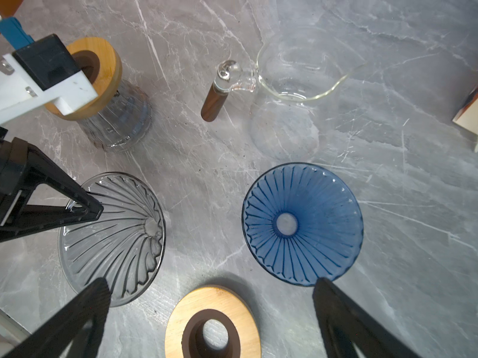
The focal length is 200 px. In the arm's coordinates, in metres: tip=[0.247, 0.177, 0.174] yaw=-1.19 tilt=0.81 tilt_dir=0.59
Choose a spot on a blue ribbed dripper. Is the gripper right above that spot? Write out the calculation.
Blue ribbed dripper: at (302, 223)
Where the gripper would land: (241, 260)
Gap right in the image ≈ 0.071 m
Gap up in the image ≈ 0.038 m
Image right, in the arm's axes = (cos(yaw), sin(yaw)) = (cos(-1.19), sin(-1.19)) = (0.372, -0.928)
Image up, in the arm's axes = (-sin(yaw), cos(yaw)) = (0.928, 0.372)
Move = gap right × image right + gap up × image up = 0.071 × (0.372, -0.928) + 0.038 × (0.928, 0.372) = (0.062, -0.052) m
Target = tip + move = (0.247, 0.177) + (0.062, -0.052) = (0.309, 0.125) m
Distance to move = √(0.062² + (-0.052)²) = 0.081 m
Lined up (within 0.02 m)? 0.081 ≥ 0.02, so no
